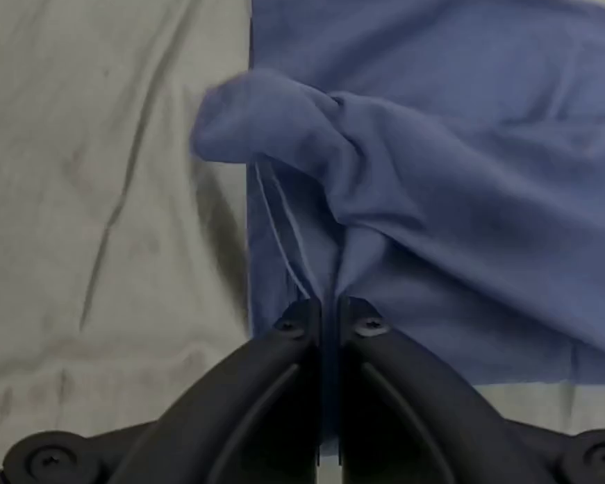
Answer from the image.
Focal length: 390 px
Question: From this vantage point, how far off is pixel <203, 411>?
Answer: I'd say 0.069 meters.

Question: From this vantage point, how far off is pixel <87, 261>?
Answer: I'd say 0.166 meters.

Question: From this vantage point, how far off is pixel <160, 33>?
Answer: I'd say 0.199 meters.

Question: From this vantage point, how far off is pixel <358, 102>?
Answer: I'd say 0.185 meters.

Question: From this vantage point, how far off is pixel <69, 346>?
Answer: I'd say 0.156 meters.

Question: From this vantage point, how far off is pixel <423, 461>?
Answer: I'd say 0.063 meters.

